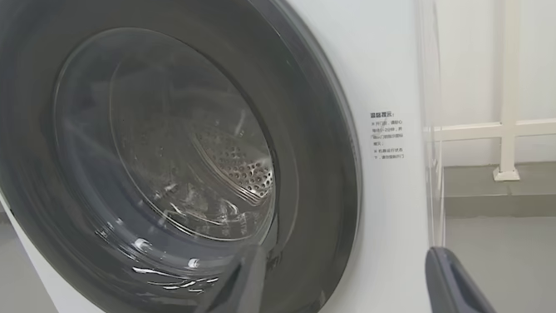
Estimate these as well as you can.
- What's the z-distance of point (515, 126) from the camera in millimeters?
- 1021 mm
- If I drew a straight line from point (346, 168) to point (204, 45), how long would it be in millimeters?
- 170 mm
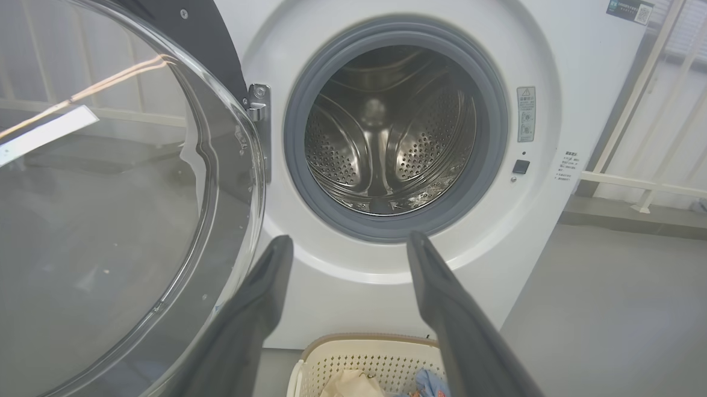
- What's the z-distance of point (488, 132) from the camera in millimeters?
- 421 mm
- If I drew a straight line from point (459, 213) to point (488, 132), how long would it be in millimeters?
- 136 mm
